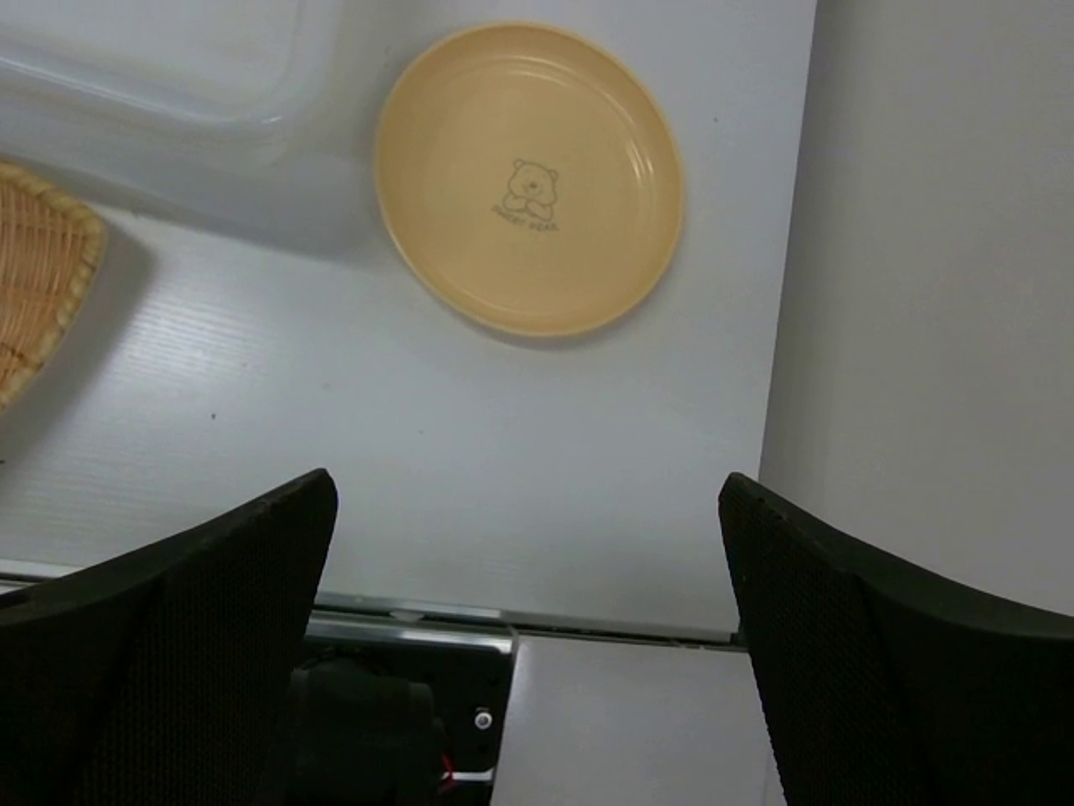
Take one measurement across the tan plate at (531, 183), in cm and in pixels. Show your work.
Actual size: about 20.2 cm
Opposite edges: (376, 179), (682, 179)
Size in the image = 682 - 376 = 306 px
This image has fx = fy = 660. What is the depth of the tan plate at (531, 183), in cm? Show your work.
Distance from the camera = focal length * actual size / size in the image = 660 * 20.2 / 306 = 43.6 cm
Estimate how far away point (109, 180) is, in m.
0.361
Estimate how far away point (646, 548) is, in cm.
44.5
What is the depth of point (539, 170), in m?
0.431
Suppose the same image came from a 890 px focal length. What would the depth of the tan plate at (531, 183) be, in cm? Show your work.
Distance from the camera = focal length * actual size / size in the image = 890 * 20.2 / 306 = 58.8 cm
